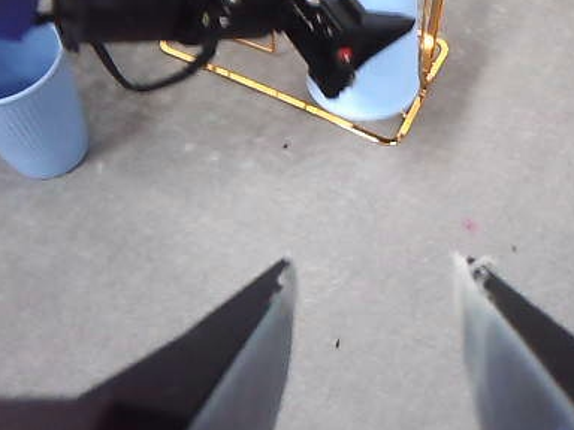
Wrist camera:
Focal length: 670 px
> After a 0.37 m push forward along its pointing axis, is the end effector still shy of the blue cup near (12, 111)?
no
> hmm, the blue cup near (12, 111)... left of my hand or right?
left
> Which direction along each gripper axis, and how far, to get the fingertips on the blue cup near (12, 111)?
left 0.233 m, down 0.060 m and forward 0.286 m
